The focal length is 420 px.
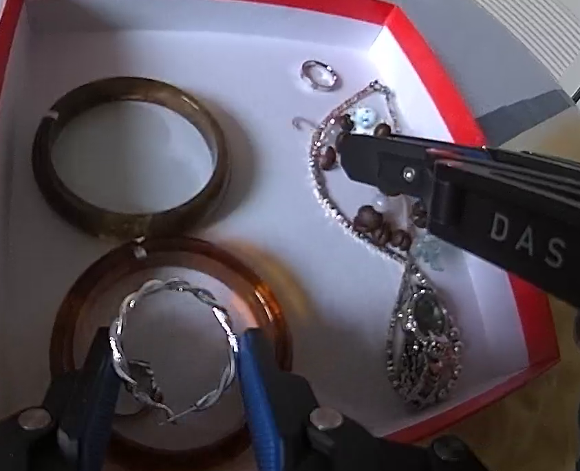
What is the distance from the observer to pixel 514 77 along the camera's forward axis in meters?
0.325

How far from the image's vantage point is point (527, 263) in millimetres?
75

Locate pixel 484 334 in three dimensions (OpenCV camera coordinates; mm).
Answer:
(93, 44, 178)

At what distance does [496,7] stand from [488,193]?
1.155 m

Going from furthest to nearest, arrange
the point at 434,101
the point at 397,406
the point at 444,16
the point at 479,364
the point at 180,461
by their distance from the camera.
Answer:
the point at 444,16, the point at 434,101, the point at 479,364, the point at 397,406, the point at 180,461

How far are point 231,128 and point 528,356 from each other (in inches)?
6.49

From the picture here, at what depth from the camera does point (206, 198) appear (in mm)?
147

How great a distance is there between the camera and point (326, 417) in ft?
0.269

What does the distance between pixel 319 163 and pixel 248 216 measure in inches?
1.82

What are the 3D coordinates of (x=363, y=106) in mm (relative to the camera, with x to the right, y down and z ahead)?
(42, -68, 218)

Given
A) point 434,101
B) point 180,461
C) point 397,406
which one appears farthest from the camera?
point 434,101

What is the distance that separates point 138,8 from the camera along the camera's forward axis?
174mm

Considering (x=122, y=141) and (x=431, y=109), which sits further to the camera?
(x=431, y=109)

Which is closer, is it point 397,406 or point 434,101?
point 397,406

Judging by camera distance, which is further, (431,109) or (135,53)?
(431,109)

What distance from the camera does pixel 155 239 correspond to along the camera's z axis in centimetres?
13.3

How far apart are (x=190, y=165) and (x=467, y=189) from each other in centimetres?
10.9

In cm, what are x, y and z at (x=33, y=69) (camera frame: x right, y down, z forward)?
(-10.7, -7.3, 14.7)

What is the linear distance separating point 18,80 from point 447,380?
0.211 m

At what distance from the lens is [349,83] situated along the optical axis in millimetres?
223

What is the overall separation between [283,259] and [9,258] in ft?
0.315

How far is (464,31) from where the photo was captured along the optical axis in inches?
13.15

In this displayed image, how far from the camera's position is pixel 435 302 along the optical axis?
0.566ft
